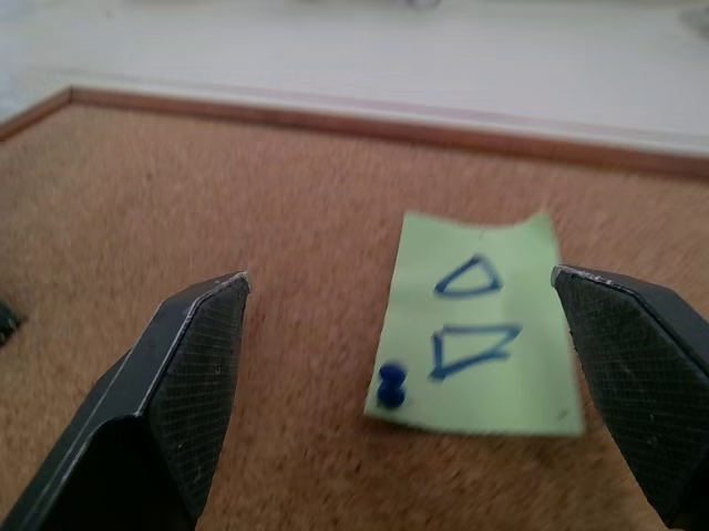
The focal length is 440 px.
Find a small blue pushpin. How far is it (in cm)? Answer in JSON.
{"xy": [390, 385], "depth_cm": 11.4}
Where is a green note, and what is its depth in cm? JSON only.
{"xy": [478, 332], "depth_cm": 12.6}
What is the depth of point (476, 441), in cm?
10.4
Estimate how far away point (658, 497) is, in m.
0.068
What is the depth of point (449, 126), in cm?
20.8
